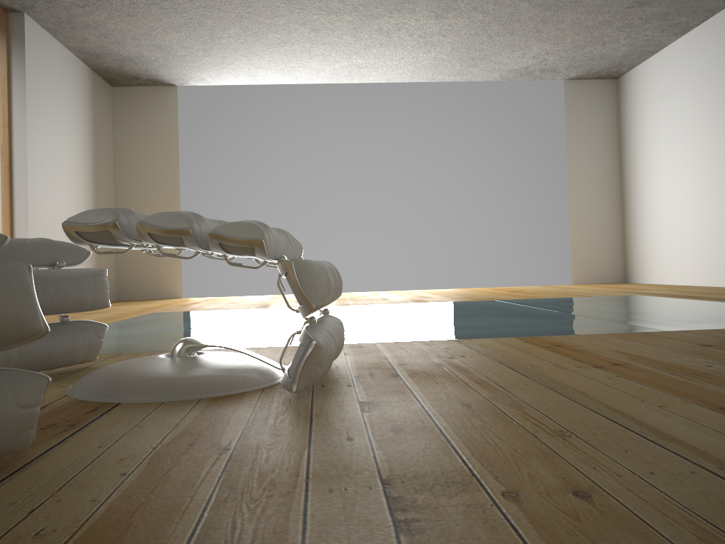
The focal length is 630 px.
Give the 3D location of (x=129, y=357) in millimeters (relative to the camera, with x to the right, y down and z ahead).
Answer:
(-787, 288, 2147)

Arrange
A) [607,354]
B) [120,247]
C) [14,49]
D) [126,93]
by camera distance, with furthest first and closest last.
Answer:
1. [126,93]
2. [14,49]
3. [607,354]
4. [120,247]

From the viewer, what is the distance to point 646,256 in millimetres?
7031

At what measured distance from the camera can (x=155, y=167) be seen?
723 centimetres

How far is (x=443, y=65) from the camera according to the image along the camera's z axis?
6801 millimetres

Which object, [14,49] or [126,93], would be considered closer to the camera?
[14,49]

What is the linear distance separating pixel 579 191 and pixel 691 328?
534cm

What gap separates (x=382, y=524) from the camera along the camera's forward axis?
686 millimetres

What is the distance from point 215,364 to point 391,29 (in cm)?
488

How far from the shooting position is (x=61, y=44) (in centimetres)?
580

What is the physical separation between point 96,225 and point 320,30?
4.80 m

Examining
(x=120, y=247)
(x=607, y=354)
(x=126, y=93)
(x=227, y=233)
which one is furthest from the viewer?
(x=126, y=93)

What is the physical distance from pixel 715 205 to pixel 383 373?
17.2 feet

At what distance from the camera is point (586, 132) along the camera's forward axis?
751cm

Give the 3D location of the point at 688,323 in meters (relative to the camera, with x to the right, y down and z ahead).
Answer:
(1.35, 0.21, 2.63)

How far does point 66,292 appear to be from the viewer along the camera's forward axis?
69.7 inches

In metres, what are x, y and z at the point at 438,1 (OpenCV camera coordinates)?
(0.63, -2.23, 5.15)

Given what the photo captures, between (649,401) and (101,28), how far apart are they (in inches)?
222

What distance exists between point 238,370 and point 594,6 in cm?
511

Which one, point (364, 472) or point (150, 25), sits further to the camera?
point (150, 25)

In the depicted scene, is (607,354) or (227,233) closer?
(227,233)

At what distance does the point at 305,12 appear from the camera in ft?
17.3

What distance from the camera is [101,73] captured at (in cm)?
672
